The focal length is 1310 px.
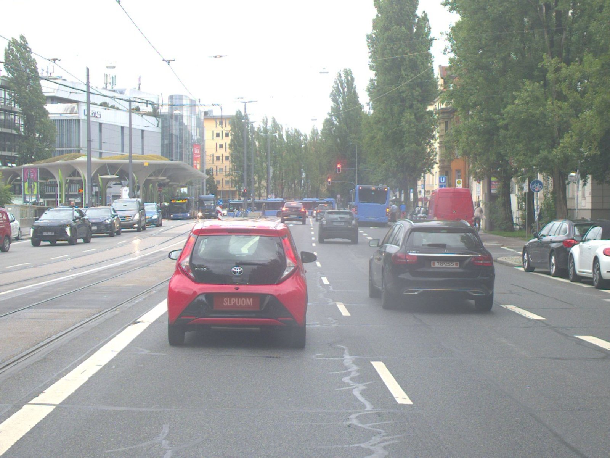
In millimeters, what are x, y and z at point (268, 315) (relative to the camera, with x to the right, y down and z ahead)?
(-398, 939, 14312)

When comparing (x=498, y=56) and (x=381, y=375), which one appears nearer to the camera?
(x=381, y=375)

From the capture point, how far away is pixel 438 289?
1987cm

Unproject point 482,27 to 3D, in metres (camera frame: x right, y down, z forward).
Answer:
(8.69, -9.79, 64.10)

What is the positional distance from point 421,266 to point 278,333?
19.1ft

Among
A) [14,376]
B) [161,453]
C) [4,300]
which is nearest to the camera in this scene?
[161,453]

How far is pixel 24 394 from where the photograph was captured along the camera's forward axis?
1108 cm

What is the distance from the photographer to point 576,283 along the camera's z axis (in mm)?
30374

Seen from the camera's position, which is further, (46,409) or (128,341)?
(128,341)

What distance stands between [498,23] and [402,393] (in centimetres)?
5464

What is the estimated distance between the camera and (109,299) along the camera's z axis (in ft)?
74.6

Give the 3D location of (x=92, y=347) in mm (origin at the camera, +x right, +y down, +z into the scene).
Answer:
(-2401, 1326, 14766)

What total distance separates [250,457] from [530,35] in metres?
58.0

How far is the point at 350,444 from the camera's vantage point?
883 cm

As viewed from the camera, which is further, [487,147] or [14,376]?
[487,147]

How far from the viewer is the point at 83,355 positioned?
13860 mm

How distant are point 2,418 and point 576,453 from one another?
413 cm

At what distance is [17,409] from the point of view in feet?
32.8

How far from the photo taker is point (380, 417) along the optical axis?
9.94 m

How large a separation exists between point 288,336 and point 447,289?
5.63 m

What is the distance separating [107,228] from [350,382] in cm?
5588

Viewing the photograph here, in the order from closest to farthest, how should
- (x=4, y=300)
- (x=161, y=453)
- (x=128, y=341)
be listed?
(x=161, y=453) < (x=128, y=341) < (x=4, y=300)

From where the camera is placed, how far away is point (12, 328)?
669 inches
